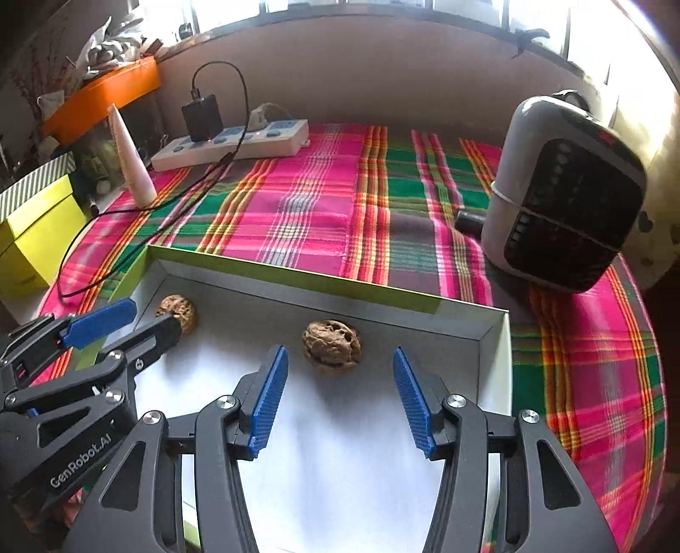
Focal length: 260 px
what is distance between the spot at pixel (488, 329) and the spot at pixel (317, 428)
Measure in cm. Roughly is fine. Roughly 11cm in a straight line.
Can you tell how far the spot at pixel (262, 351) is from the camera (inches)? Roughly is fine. Somewhere near 6in.
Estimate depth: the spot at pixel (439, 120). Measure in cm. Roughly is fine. It's about 36cm away.
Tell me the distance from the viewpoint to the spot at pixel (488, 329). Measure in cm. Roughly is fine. It's roughly 13cm from the lens.
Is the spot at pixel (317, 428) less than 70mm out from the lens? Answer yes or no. no
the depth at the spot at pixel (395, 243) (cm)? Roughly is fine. The spot at pixel (395, 243) sits about 19cm away.
